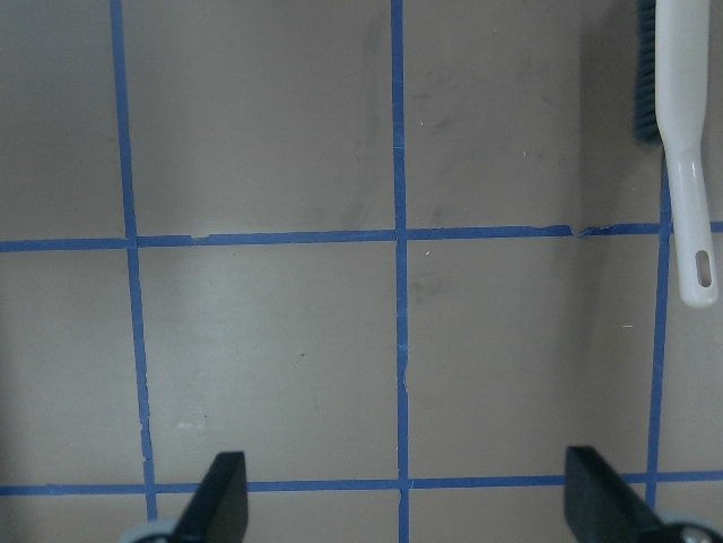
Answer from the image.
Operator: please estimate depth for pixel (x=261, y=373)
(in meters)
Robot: 0.491 m.
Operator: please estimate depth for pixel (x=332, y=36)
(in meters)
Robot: 0.452 m.
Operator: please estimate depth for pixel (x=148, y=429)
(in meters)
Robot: 0.499 m.
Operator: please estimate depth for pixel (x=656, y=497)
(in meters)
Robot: 0.504 m.
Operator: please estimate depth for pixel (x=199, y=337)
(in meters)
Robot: 0.487 m.
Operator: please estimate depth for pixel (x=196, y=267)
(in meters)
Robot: 0.478 m.
